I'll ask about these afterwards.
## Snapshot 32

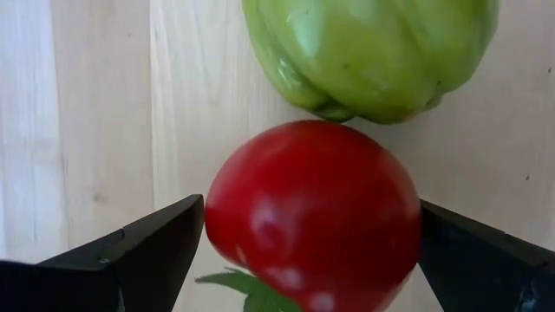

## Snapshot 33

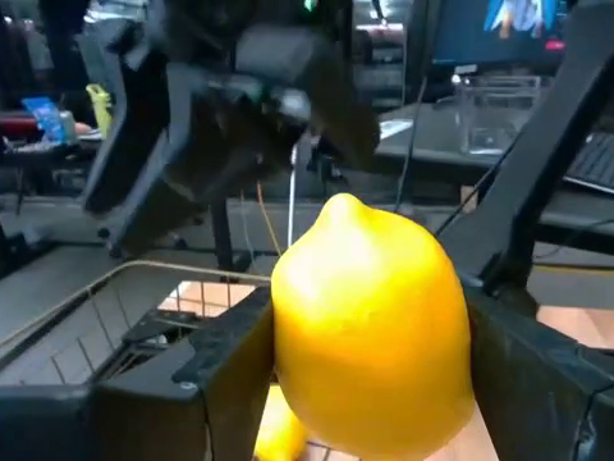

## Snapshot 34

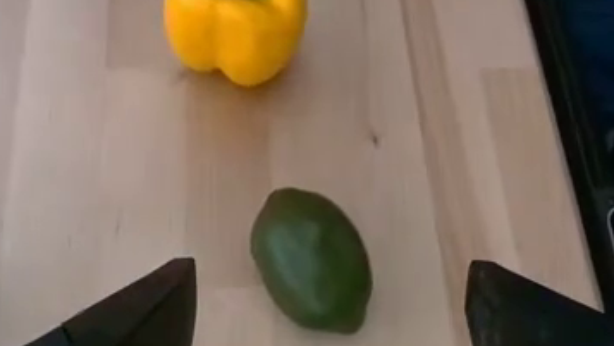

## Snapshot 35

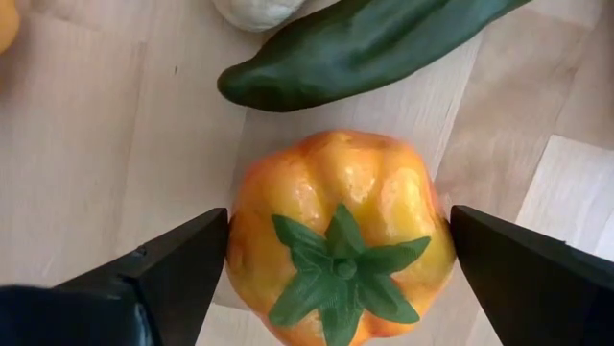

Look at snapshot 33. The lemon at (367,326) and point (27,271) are 281 centimetres apart.
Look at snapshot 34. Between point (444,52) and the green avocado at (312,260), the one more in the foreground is the green avocado at (312,260).
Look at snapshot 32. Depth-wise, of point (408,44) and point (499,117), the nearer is point (408,44).
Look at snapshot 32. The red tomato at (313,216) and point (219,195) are 3 centimetres apart.
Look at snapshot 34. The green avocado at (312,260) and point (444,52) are 19 centimetres apart.
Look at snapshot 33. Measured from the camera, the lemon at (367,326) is 8 centimetres away.
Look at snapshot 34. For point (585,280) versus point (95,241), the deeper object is point (585,280).
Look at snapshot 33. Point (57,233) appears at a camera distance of 280 centimetres.
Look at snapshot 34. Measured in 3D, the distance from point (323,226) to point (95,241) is 12 centimetres.
